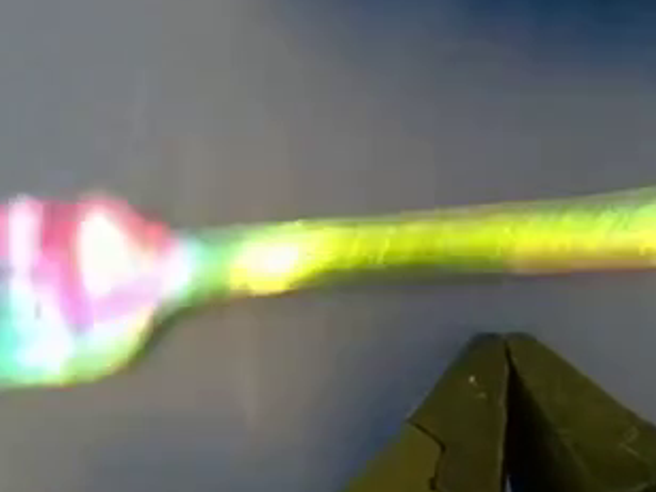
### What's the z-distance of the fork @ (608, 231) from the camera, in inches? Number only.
4.2

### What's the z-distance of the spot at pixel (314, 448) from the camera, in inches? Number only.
4.1

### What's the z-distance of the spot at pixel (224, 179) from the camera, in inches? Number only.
4.5

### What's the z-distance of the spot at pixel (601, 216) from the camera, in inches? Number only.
4.2

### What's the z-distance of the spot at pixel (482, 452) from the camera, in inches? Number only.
2.6

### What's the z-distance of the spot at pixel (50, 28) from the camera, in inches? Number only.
4.8

